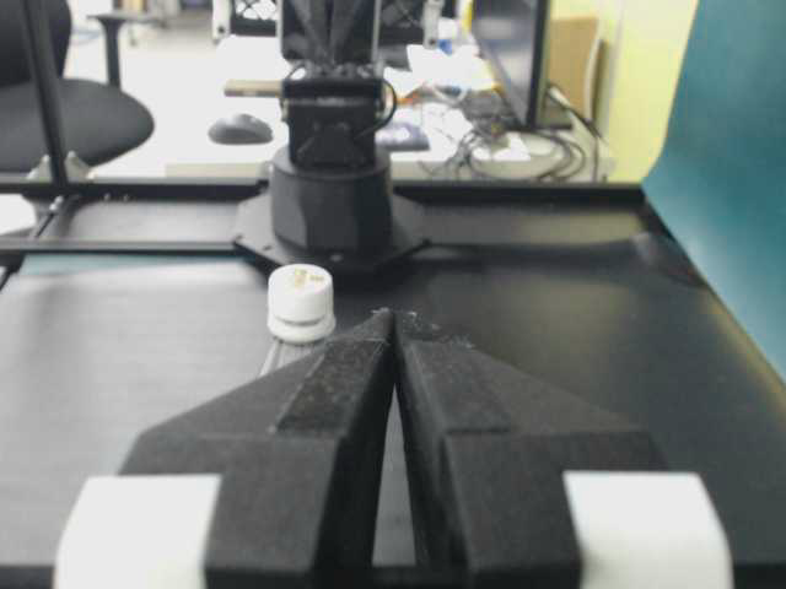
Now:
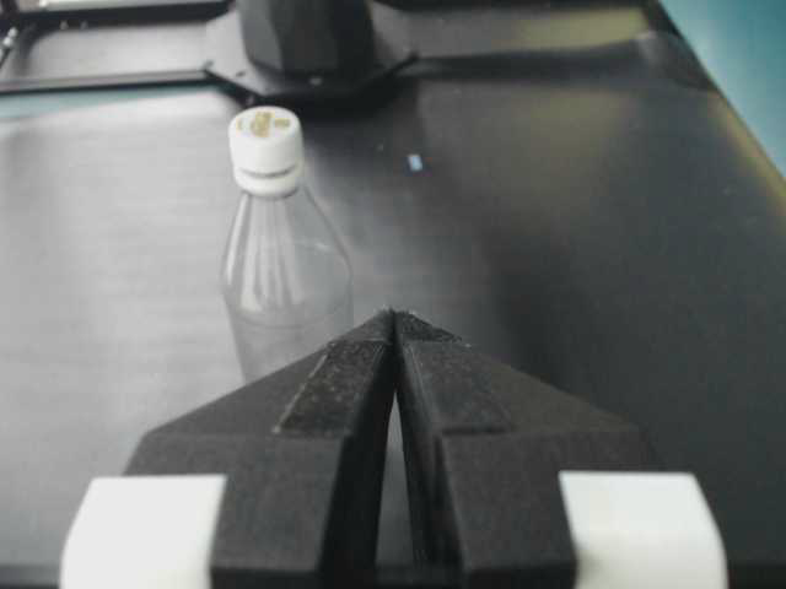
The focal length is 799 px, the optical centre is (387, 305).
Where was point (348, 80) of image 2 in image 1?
[365, 258]
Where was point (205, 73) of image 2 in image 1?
[235, 245]
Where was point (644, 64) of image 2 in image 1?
[638, 260]
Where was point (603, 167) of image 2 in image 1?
[601, 349]
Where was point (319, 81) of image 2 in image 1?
[339, 258]
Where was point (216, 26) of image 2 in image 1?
[248, 206]
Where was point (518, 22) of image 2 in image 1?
[523, 219]
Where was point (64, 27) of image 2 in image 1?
[107, 199]
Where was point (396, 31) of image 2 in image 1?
[411, 219]
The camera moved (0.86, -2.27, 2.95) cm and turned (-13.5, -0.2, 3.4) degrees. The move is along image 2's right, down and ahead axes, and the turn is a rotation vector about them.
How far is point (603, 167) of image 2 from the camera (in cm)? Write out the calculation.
In image 1: (601, 349)
Lens distortion: small
Corrected for the turn = (601, 349) rotated by (13.5, 0.2, -3.4) degrees = (604, 146)
Disparity in y = 146 - 167 = -21 px
Pixels from centre = 146 - 305 = -159 px
Depth = (focal length · move down - pixels from centre · move ahead) / disparity = (799 · (-2.27) - (-159) · 2.95) / (-21) = (-1813.73 - (-469.05)) / (-21) = -1344.68 / (-21) = 64.0 cm
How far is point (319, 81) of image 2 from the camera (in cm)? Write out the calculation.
In image 1: (339, 258)
Lens distortion: small
Corrected for the turn = (339, 258) rotated by (13.5, 0.2, -3.4) degrees = (331, 66)
Disparity in y = 66 - 81 = -15 px
Pixels from centre = 66 - 305 = -239 px
Depth = (focal length · move down - pixels from centre · move ahead) / disparity = (799 · (-2.27) - (-239) · 2.95) / (-15) = (-1813.73 - (-705.05)) / (-15) = -1108.68 / (-15) = 73.9 cm
